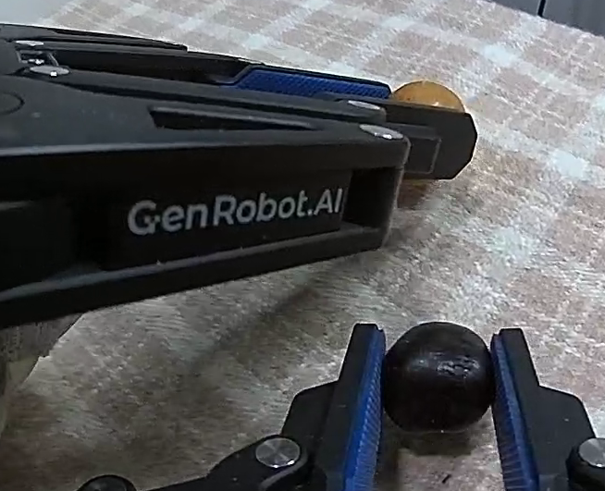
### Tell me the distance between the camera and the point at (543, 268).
Roughly 0.150 m.

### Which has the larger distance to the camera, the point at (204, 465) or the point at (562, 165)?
The point at (562, 165).

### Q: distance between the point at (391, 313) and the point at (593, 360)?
Roughly 0.056 m.

